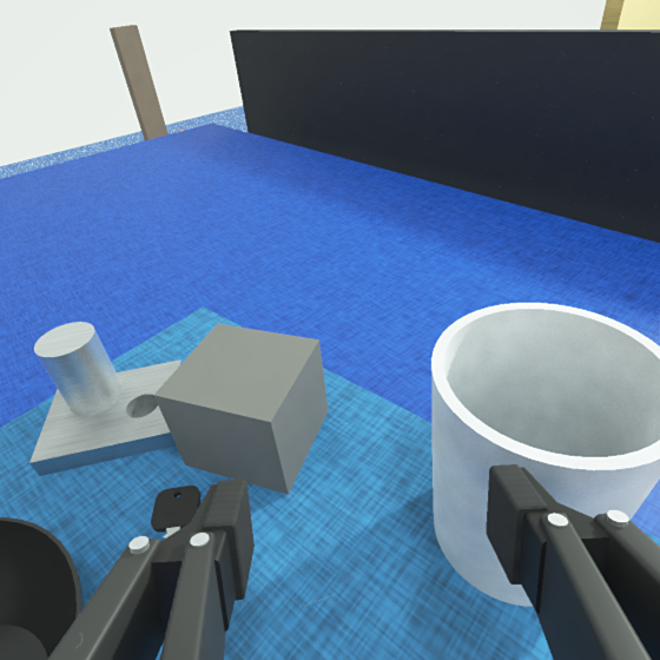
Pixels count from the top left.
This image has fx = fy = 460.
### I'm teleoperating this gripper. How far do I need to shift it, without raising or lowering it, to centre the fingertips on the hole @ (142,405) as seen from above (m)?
about 0.201 m

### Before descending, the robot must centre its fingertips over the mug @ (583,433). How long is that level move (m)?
about 0.086 m

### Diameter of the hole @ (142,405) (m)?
about 0.022 m

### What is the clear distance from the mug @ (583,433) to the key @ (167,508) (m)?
about 0.129 m

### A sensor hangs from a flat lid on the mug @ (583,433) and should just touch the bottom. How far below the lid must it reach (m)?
about 0.106 m

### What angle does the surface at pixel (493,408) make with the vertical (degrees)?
about 3 degrees

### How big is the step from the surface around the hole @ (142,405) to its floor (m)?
about 0.011 m

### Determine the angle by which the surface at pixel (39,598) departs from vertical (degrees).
about 43 degrees

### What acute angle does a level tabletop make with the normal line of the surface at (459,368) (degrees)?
about 3 degrees

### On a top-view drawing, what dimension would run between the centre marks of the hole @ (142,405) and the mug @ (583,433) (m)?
about 0.237 m

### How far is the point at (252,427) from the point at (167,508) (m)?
about 0.077 m

